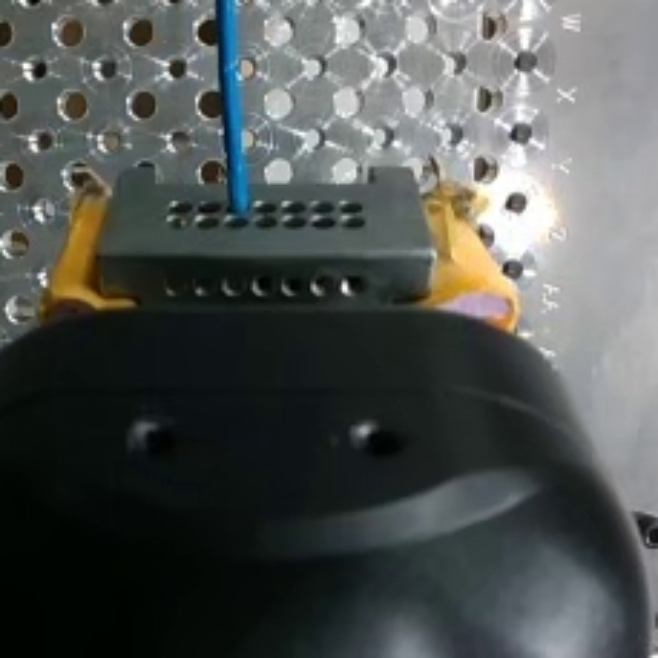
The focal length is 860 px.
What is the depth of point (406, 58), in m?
0.249
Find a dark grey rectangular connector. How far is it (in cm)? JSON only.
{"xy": [331, 245], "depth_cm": 12.1}
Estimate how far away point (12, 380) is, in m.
0.088
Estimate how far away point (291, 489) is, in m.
0.072
